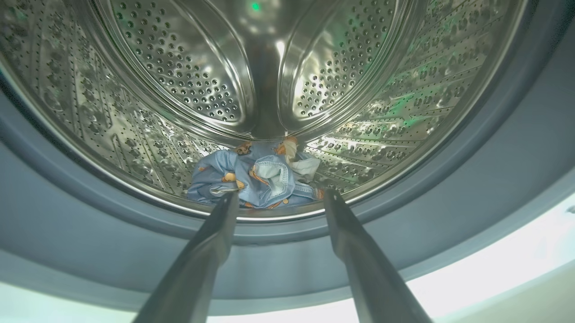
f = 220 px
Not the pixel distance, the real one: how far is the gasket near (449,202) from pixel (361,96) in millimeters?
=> Roughly 329 millimetres
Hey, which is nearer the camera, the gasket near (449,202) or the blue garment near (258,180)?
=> The gasket
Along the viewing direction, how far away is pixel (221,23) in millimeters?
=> Roughly 334 millimetres
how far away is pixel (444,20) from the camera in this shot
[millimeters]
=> Roughly 297 millimetres
